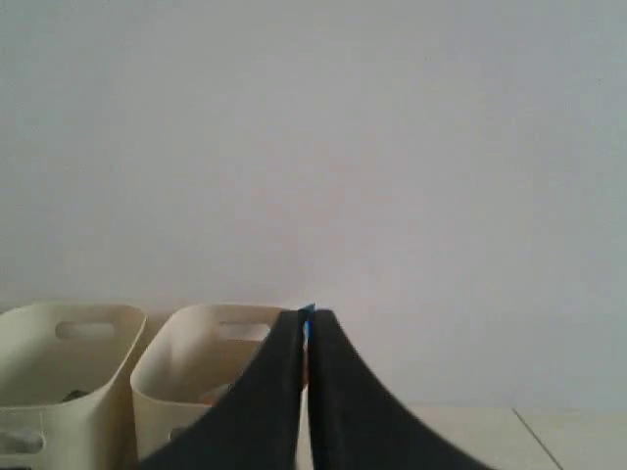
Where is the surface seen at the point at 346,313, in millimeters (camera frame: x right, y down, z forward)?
(50, 140, 676)

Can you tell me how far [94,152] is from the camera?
60.9cm

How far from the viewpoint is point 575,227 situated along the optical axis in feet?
2.13

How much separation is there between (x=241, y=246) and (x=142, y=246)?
130 mm

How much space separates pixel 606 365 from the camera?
70.7 centimetres

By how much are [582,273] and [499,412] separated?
0.24 m

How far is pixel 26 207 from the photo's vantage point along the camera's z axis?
2.055ft

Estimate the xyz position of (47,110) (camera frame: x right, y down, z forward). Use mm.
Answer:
(-322, -127, 596)

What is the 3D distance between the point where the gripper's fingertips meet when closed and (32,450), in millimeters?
445

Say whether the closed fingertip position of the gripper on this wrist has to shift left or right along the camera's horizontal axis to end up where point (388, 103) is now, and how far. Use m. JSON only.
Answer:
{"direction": "right", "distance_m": 0.096}

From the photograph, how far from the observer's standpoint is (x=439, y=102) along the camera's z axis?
0.60 meters

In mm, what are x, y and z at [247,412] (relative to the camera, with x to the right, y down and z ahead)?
(-10, 30, 73)

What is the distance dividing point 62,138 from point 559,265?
0.67 meters

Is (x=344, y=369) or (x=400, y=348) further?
(x=400, y=348)

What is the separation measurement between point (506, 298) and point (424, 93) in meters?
0.31

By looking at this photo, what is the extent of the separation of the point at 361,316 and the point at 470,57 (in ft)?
1.20

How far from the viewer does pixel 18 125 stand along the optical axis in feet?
1.97

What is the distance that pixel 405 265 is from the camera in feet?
2.15

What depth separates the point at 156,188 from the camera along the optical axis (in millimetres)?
622

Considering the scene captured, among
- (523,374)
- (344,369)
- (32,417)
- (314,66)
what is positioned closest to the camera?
(344,369)

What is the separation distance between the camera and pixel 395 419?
0.07 metres

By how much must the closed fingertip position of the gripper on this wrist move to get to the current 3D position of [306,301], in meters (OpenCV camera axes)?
(-0.006, 0.089, 0.550)

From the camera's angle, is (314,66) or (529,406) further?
(529,406)

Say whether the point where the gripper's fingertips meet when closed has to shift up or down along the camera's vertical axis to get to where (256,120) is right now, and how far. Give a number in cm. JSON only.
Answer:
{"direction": "up", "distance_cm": 14.7}

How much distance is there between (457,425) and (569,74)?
19.43 inches

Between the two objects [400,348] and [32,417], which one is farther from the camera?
[400,348]

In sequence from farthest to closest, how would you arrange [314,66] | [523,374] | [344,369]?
1. [523,374]
2. [314,66]
3. [344,369]
